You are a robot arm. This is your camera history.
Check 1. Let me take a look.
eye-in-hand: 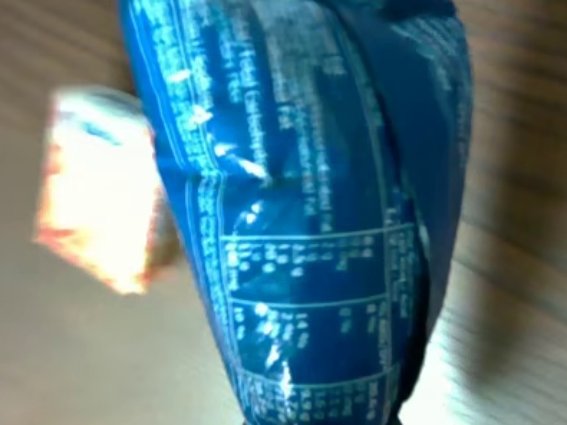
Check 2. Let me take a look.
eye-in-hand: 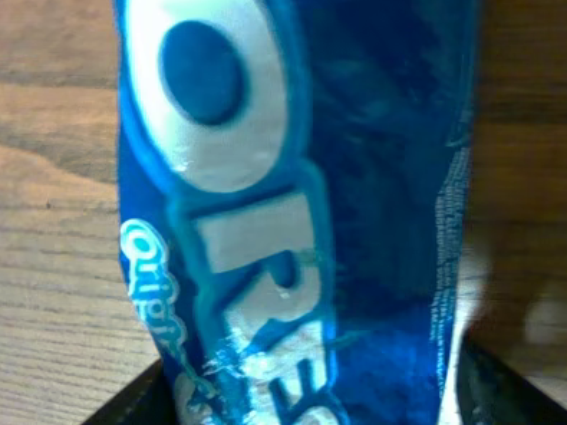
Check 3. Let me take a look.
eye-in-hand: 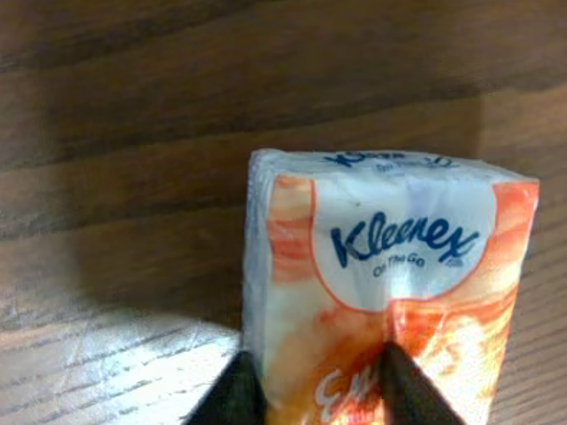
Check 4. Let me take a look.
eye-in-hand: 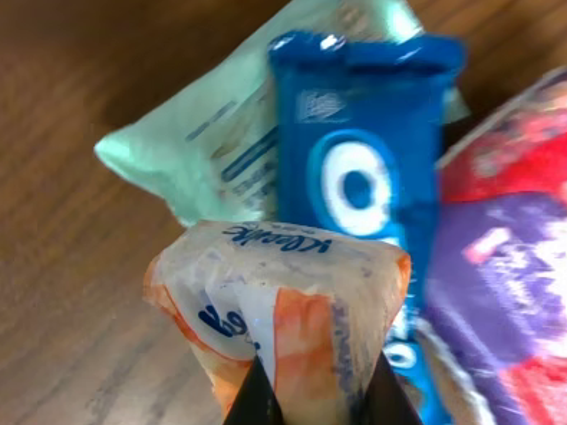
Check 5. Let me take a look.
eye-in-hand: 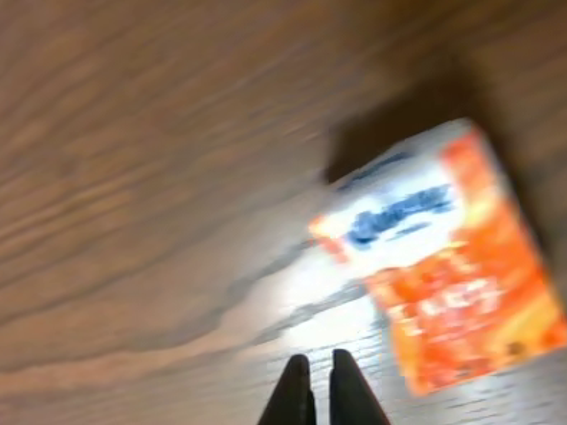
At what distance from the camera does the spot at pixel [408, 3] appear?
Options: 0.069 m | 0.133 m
0.133 m
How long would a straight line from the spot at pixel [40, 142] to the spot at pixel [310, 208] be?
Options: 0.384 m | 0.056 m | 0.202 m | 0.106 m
0.106 m
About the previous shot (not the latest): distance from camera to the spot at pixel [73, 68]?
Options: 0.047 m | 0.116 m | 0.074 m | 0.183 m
0.183 m
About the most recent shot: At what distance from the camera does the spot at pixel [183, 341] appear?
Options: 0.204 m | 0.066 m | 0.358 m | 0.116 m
0.204 m
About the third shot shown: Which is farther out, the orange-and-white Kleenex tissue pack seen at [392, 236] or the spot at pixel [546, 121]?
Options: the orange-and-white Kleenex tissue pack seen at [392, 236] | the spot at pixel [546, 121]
the spot at pixel [546, 121]
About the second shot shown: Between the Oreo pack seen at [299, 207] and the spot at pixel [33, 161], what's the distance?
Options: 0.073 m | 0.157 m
0.073 m
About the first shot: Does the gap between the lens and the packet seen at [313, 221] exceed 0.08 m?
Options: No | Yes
No
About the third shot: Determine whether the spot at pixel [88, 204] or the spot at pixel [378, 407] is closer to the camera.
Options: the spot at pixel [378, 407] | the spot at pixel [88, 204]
the spot at pixel [378, 407]
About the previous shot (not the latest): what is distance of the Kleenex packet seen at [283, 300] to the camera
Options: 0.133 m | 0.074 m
0.074 m
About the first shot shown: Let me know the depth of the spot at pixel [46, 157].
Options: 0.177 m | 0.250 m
0.250 m
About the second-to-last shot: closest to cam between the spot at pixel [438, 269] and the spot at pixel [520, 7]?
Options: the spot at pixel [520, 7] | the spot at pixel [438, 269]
the spot at pixel [438, 269]
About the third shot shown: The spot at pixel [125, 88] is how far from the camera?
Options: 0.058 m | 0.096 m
0.096 m
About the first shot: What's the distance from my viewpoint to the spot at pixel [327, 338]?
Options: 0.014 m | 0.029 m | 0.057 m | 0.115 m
0.057 m
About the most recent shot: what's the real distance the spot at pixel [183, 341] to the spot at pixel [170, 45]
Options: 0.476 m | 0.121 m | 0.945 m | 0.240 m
0.121 m
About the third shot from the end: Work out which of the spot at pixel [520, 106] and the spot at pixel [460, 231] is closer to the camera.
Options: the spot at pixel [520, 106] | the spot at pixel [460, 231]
the spot at pixel [460, 231]
